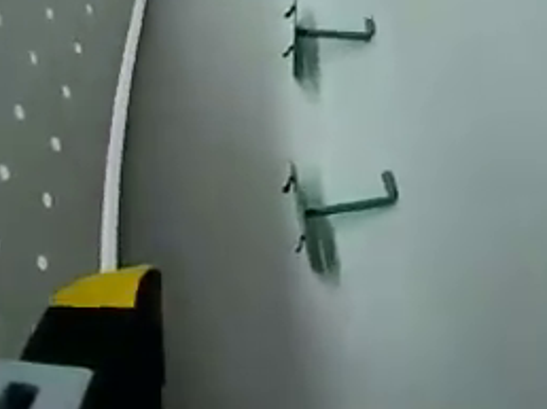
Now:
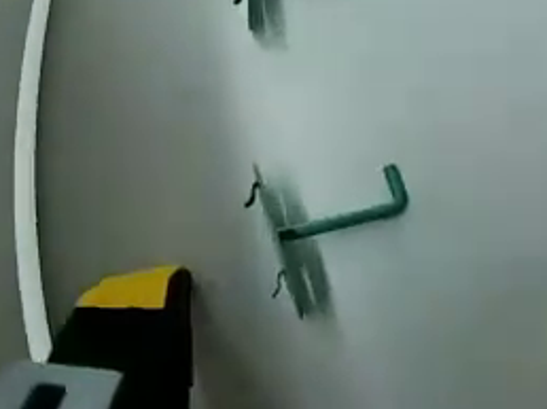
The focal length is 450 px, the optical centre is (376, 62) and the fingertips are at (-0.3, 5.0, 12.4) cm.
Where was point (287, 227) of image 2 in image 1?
[310, 207]
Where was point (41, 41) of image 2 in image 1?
[128, 79]
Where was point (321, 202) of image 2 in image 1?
[336, 192]
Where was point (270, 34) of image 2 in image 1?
[308, 82]
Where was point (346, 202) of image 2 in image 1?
[353, 194]
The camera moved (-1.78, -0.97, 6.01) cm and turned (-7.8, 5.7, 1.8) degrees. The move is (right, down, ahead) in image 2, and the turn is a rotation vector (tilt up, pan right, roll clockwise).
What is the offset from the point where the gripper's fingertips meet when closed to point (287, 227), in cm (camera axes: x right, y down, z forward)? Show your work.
Same point in image 1: (310, 207)
Lens distortion: significant, but it mostly cancels in the depth
Corrected for the turn = (310, 207) rotated by (7.8, -5.7, -1.8) degrees = (270, 147)
Disparity in y = 147 - 227 = -80 px
Pixels from centre = 147 - 62 = 85 px
Depth = (focal length · move down - pixels from centre · move ahead) / disparity = (450 · (-0.97) - 85 · 6.01) / (-80) = (-436.5 - 510.85) / (-80) = -947.35 / (-80) = 11.8 cm
Right of the camera ≈ -2.5 cm
Down from the camera ≈ 4.6 cm
From the fingertips = (right, down, depth) - fingertips = (-2.5, 4.6, 11.8) - (-0.3, 5.0, 12.4) = (-2.2, -0.4, -0.6) cm
Is that point where the fingertips would close? maybe
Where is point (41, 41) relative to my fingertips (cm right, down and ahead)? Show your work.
Same point in image 1: (128, 79)
Lens distortion: too large to triangulate
Depth by eye ≈ 15.6 cm
Right of the camera ≈ -14.7 cm
Down from the camera ≈ -0.9 cm
From the fingertips = (right, down, depth) - fingertips = (-14.7, -0.9, 15.6) - (-0.3, 5.0, 12.4) = (-14.4, -5.9, 3.2) cm
Is that point where the fingertips would close? no
